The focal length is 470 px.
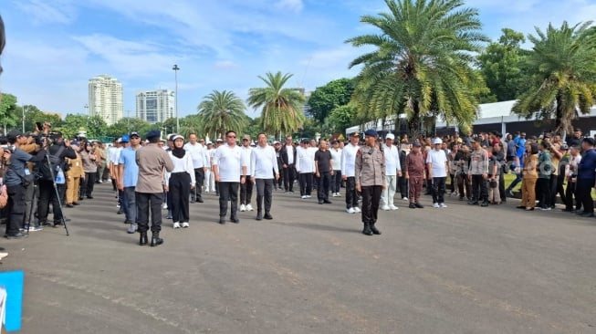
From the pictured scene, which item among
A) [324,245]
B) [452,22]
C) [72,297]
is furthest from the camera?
[452,22]

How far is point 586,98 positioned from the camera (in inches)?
829

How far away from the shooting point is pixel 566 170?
1205 centimetres

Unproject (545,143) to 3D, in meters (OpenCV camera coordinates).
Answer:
(6.63, -0.62, 12.54)

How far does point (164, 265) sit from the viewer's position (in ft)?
21.4

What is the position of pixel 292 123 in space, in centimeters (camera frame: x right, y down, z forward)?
(-47, -372, 4012)

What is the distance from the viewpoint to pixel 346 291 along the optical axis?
5332mm

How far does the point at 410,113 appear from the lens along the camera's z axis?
18.9 meters

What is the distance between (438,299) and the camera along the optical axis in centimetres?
502

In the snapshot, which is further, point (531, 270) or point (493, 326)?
point (531, 270)

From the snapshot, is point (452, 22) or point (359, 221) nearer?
point (359, 221)

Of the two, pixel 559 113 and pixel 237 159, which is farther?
pixel 559 113

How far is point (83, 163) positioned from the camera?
15.6 meters

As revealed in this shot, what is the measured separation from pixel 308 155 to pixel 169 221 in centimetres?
621

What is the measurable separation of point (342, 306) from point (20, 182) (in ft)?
22.2

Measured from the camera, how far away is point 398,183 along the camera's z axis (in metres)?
16.5

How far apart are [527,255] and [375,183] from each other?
2921mm

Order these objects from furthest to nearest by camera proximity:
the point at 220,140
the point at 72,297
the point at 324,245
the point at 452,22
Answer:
1. the point at 452,22
2. the point at 220,140
3. the point at 324,245
4. the point at 72,297

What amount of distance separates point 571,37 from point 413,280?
21.2m

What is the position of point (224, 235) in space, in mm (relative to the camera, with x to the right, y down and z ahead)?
(-1364, 1287, 8734)

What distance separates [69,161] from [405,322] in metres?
11.3

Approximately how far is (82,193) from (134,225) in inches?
287

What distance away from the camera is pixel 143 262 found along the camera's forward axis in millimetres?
6691
